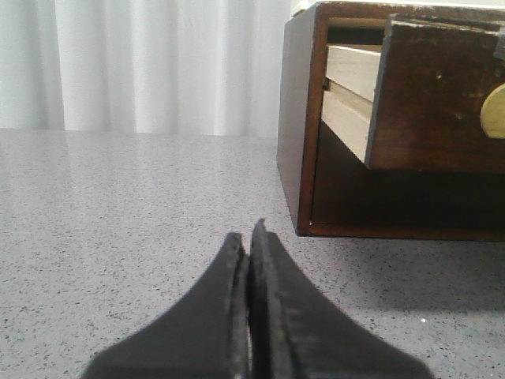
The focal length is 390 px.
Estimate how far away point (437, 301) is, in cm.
28.7
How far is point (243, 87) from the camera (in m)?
0.766
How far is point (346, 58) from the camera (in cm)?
26.8
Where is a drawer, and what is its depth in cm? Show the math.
Pixel: (414, 102)
Opposite edges: (412, 169), (416, 16)
Size in pixels = √((416 - 412)² + (169 - 16)²) = 153 px
Actual size ≈ 7.8 cm
Depth = focal length × actual size / size in pixels = 390 × 7.8 / 153 = 19.9 cm
